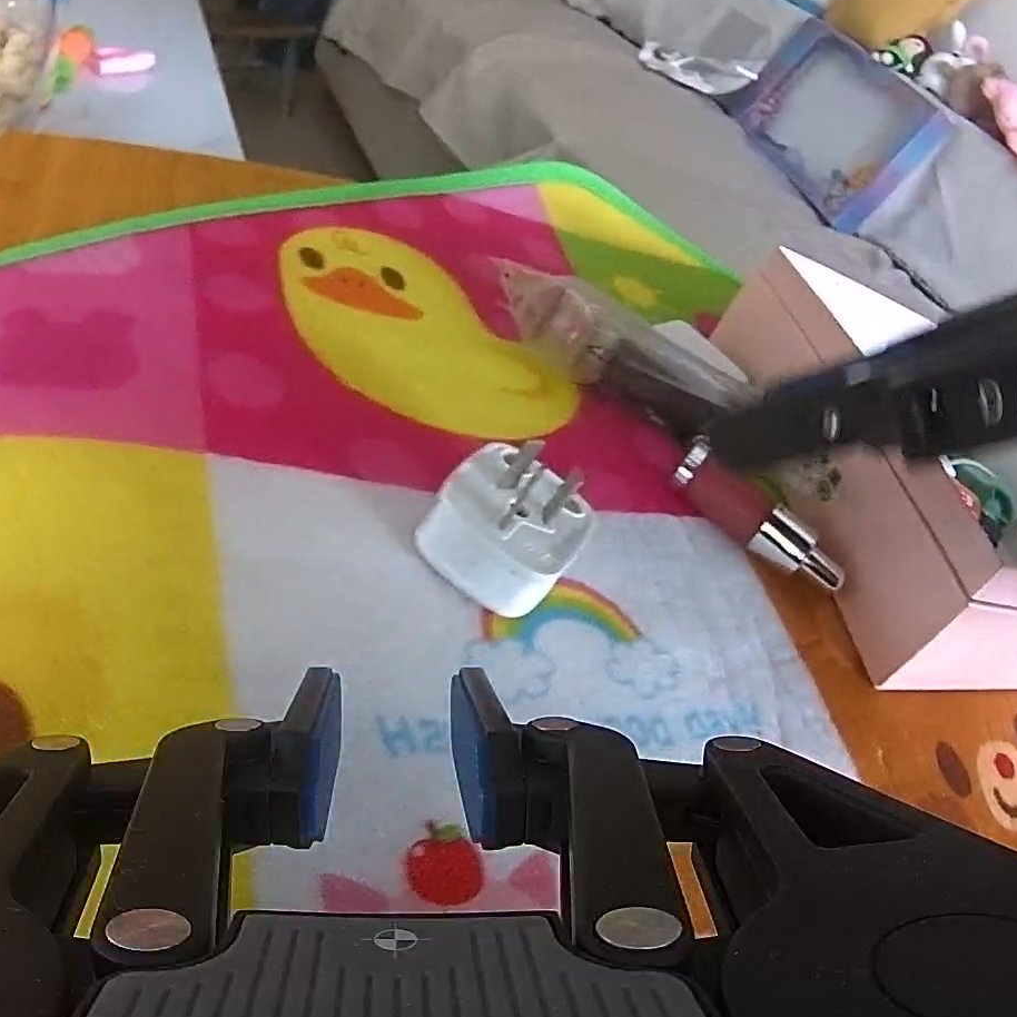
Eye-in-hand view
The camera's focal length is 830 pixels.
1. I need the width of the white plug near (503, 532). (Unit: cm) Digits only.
3.9
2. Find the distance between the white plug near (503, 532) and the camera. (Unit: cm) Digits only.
21.3
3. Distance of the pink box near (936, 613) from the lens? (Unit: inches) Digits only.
9.3
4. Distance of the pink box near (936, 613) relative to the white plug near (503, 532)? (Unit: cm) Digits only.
16.0
